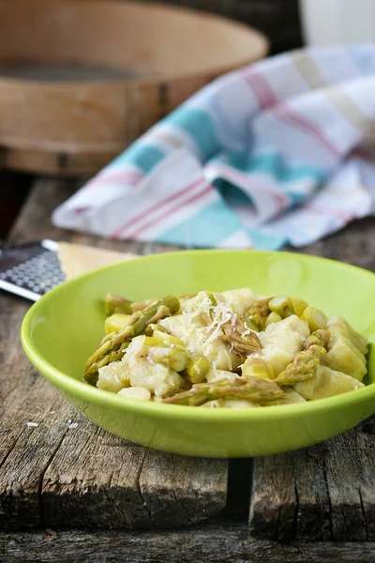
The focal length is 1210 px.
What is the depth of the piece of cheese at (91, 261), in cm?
85.5
